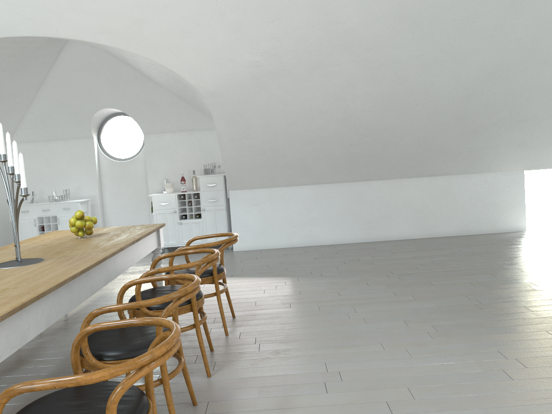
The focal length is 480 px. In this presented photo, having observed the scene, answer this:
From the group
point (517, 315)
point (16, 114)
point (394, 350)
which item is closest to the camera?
point (394, 350)

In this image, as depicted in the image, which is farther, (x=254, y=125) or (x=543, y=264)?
(x=254, y=125)

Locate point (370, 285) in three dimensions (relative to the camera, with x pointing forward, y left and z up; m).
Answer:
(4.72, -0.93, -0.92)

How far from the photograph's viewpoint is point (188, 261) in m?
4.03

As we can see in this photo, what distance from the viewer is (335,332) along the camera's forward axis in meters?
3.51

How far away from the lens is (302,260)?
20.2 ft

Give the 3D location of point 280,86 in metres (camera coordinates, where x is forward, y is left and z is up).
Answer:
(5.35, -0.05, 1.19)

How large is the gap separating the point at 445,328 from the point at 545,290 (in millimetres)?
1346

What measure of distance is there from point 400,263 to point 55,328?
3.66 metres

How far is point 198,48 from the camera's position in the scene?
4833 millimetres

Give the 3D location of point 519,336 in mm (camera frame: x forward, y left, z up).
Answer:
(3208, -1634, -963)

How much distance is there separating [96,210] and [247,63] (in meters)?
4.14

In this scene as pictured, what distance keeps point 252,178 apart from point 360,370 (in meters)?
4.25

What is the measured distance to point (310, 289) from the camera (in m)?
4.74

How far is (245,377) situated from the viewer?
2.87 m

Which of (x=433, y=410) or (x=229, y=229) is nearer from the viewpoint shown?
(x=433, y=410)

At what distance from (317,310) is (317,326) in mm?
398

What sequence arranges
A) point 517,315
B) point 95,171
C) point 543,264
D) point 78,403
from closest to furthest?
point 78,403
point 517,315
point 543,264
point 95,171

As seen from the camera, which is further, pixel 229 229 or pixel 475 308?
pixel 229 229

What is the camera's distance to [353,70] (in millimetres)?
5219

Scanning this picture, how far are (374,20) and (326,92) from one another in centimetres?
103

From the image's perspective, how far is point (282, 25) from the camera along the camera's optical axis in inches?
184

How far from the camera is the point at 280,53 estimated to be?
495cm
